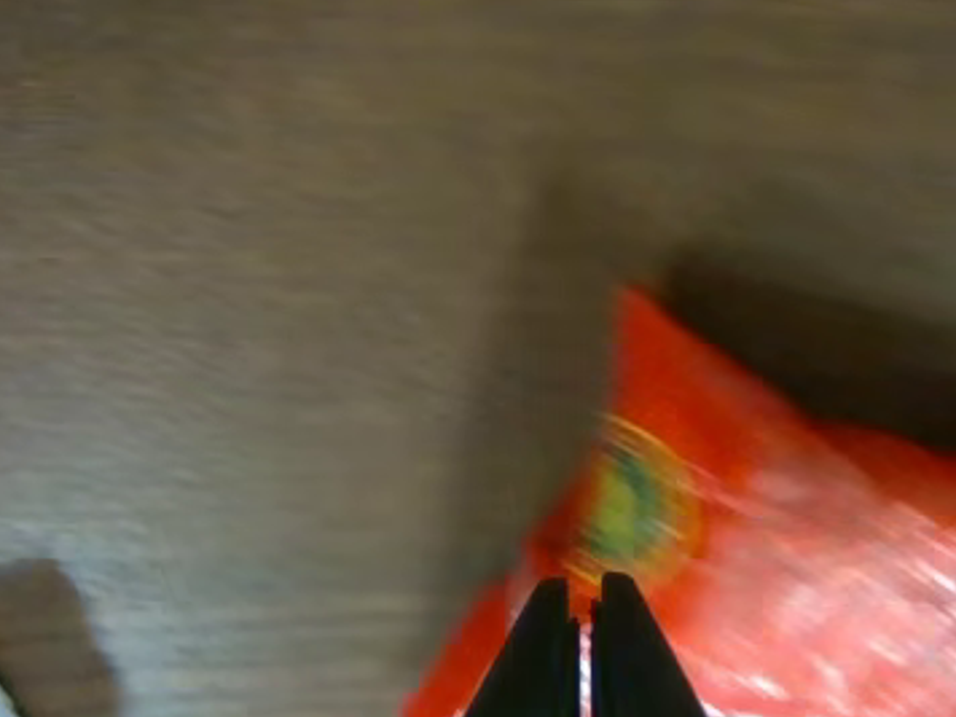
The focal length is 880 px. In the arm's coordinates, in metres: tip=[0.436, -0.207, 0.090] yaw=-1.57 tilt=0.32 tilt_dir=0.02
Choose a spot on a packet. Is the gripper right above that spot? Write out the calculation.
Packet: at (933, 610)
Going straight down, the gripper lands at: (590, 407)
Error right in the image ≈ 0.064 m
Error up in the image ≈ -0.029 m
Image right, in the arm's axes = (cos(yaw), sin(yaw)) = (cos(-1.57), sin(-1.57)) = (0.001, -1.000)
Image up, in the arm's axes = (-sin(yaw), cos(yaw)) = (1.000, 0.001)
Move = error right · image right + error up · image up = 0.064 · (0.001, -1.000) + (-0.029) · (1.000, 0.001) = (-0.029, -0.064) m
Goal = tip + move = (0.436, -0.207) + (-0.029, -0.064) = (0.407, -0.271) m
Length of the move = √((-0.029)² + (-0.064)²) = 0.070 m
Lined up (within 0.02 m)? 0.070 ≥ 0.02, so no
